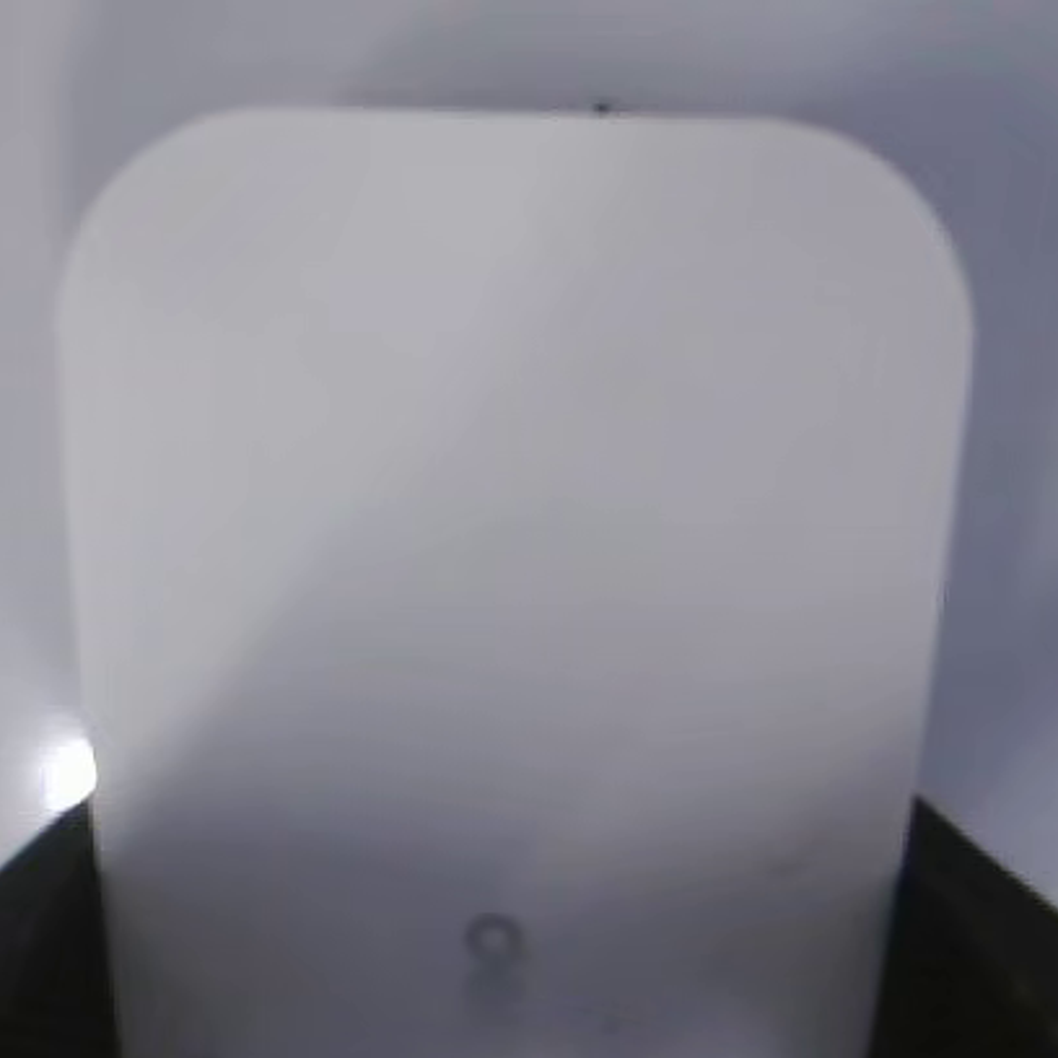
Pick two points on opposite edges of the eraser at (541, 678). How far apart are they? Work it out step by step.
Real size ≈ 6.1 cm
Edge pixels: (81, 678), (929, 678)
Size in pixels = 929 - 81 = 848 px
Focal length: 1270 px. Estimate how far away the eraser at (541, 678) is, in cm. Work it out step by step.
Depth = focal length × real size / size in pixels = 1270 × 6.1 / 848 = 9.1 cm
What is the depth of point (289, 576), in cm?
8.9
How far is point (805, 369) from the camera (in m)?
0.085
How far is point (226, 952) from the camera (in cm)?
9.9
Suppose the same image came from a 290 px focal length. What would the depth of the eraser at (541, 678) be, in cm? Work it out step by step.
Depth = focal length × real size / size in pixels = 290 × 6.1 / 848 = 2.1 cm
